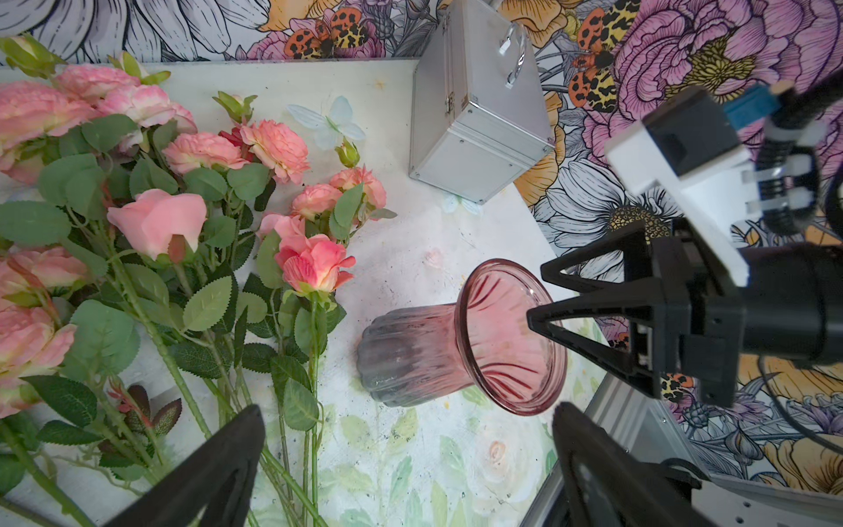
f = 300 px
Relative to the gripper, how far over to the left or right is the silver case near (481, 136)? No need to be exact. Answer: 97 millimetres to the right
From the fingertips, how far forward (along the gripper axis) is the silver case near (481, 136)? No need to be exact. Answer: roughly 380 millimetres
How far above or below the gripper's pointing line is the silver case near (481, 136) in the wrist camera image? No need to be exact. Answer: 40 millimetres up
